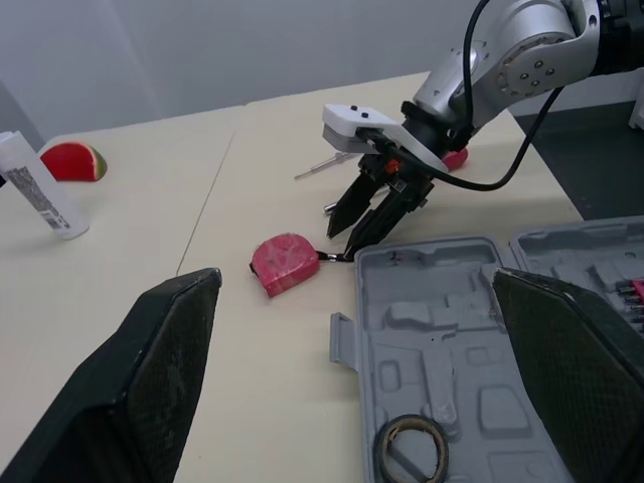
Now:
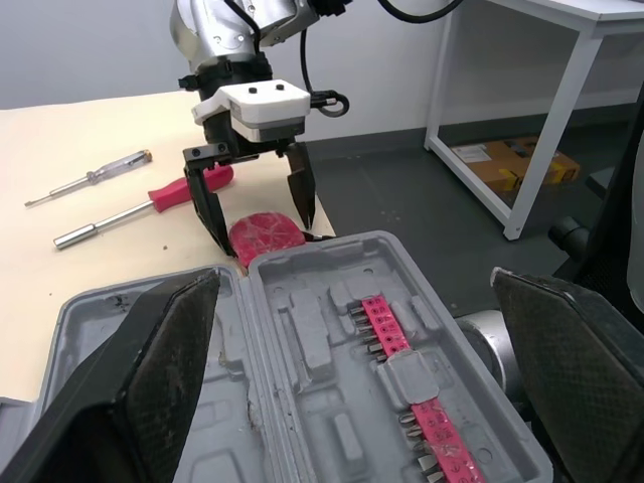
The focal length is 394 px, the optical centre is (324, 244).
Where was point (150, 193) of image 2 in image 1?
hidden
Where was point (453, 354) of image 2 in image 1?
out of view
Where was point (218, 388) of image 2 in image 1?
[489, 337]
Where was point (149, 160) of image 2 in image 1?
hidden
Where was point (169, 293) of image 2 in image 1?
on the gripper
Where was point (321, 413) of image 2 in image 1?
hidden
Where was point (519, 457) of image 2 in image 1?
out of view
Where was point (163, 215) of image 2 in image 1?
hidden
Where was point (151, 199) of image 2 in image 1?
hidden
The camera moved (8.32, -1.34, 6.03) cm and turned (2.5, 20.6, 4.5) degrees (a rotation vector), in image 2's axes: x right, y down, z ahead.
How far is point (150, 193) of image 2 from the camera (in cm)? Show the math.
In image 1: hidden, so can't triangulate
Estimated depth ≈ 36.1 cm
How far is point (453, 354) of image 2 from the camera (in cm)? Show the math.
In image 1: out of view, so can't triangulate
Estimated depth ≈ 24.2 cm
